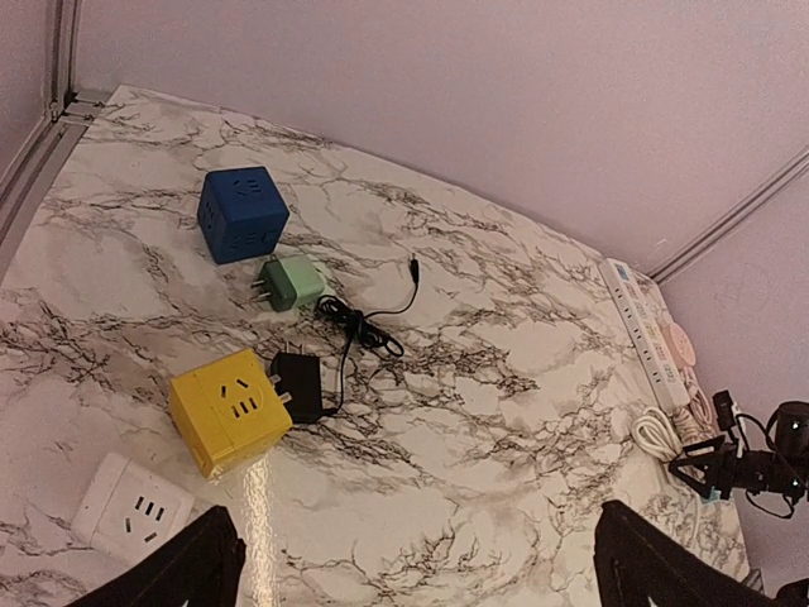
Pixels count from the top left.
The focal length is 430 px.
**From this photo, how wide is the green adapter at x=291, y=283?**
6cm

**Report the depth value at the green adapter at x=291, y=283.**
Maybe 35cm.

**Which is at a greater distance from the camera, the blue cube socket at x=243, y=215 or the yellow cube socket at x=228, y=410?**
Farther: the blue cube socket

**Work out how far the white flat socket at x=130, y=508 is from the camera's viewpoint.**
That's 18cm.

